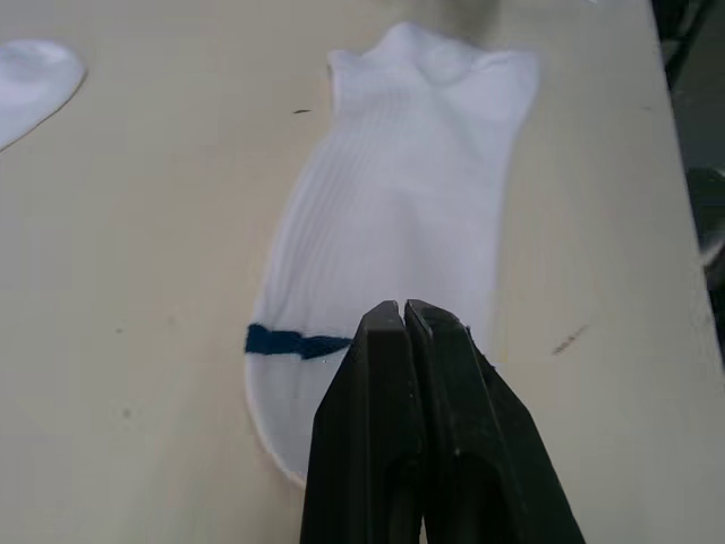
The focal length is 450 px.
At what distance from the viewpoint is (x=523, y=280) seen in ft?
0.508

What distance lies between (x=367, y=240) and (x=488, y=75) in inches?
4.74

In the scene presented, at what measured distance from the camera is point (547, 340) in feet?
0.469

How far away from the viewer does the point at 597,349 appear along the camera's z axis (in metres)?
0.142

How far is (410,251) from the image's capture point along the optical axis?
156 mm

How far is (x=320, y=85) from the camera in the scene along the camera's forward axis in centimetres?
22.7

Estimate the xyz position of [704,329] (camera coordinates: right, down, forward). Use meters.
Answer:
(0.114, 0.019, 0.147)

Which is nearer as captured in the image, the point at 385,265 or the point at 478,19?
the point at 385,265

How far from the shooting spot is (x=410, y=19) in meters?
0.260

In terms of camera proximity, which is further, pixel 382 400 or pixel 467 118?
pixel 467 118

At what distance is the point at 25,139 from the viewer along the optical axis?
0.712 ft

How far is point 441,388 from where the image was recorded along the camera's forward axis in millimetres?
65

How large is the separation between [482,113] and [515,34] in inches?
3.11

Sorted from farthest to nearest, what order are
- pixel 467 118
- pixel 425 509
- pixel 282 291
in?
1. pixel 467 118
2. pixel 282 291
3. pixel 425 509

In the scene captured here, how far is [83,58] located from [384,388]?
28.7cm

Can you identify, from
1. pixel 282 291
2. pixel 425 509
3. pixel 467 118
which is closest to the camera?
pixel 425 509

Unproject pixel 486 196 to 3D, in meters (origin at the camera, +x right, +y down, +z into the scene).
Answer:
(0.048, -0.029, 0.175)

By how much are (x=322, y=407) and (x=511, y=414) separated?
28 millimetres

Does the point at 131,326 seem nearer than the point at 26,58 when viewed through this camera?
Yes

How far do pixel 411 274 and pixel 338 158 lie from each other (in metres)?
0.065

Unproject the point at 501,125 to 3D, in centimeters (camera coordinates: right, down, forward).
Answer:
(6.3, -6.6, 20.1)

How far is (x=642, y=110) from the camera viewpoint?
211mm
